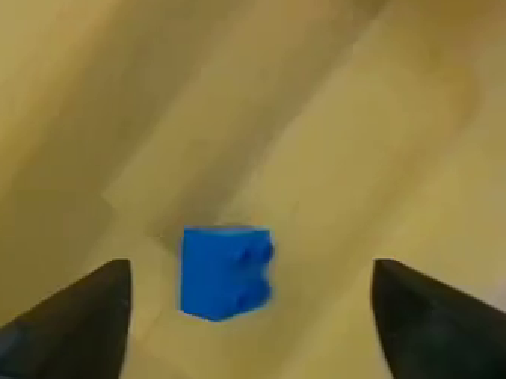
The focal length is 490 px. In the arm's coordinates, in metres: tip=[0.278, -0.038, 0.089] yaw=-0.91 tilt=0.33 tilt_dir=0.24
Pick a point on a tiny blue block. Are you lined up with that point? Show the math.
Tiny blue block: at (224, 274)
Spot straight below the gripper: (211, 240)
Gap right in the image ≈ 0.004 m
Gap up in the image ≈ -0.012 m
Image right, in the arm's axes = (cos(yaw), sin(yaw)) = (cos(-0.91), sin(-0.91)) = (0.614, -0.790)
Image up, in the arm's axes = (-sin(yaw), cos(yaw)) = (0.790, 0.614)
Move = gap right * image right + gap up * image up = 0.004 * (0.614, -0.790) + (-0.012) * (0.790, 0.614) = (-0.007, -0.011) m
New position = tip + move = (0.278, -0.038) + (-0.007, -0.011) = (0.271, -0.049) m
Length of the move = sqrt((-0.007)^2 + (-0.011)^2) = 0.013 m
Lined up (within 0.02 m)? 0.013 < 0.02, so yes
